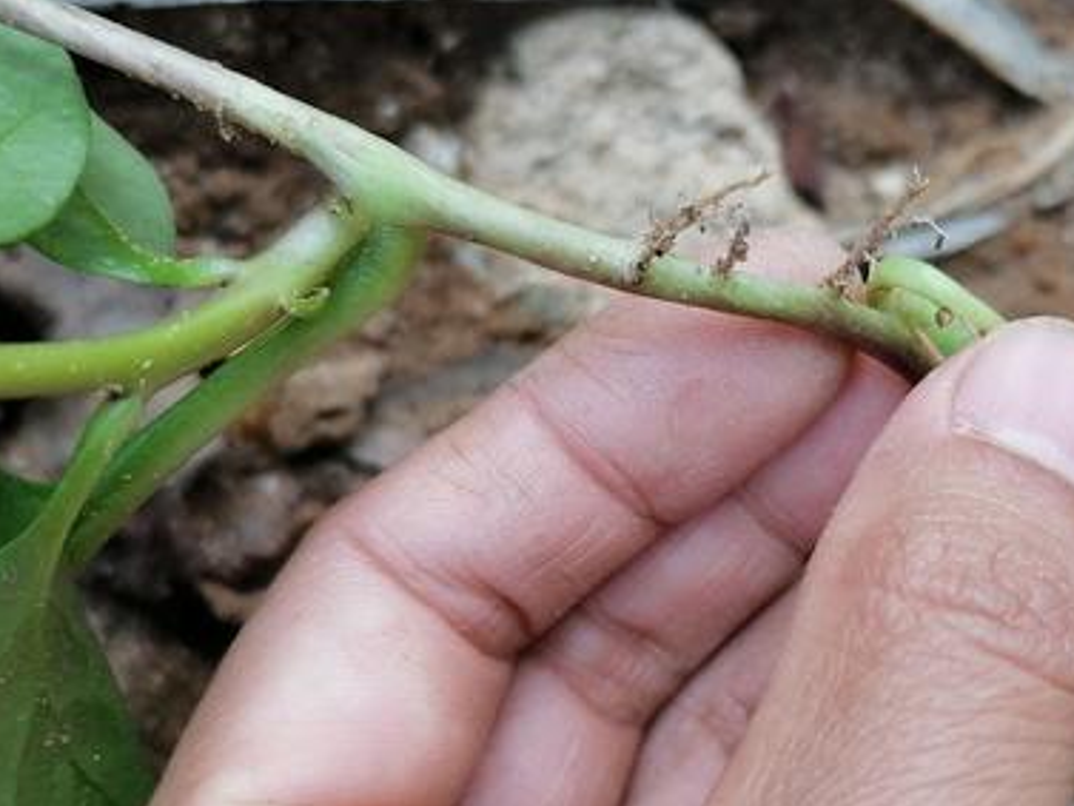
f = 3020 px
**Question:** Quick check: how far is point column 921, row 781 from the gray stone at pixel column 613, row 140? Round it. Write numbers in words.
**Answer:** Five inches.

**Question:** Quick check: how far is point column 819, row 357 from point column 4, row 195? Round it. Write numbers in words.
**Answer:** Three inches.

**Question:** Is the camera closer to the gray stone at pixel column 613, row 140 than to point column 921, row 781? True or false?
**Answer:** False.

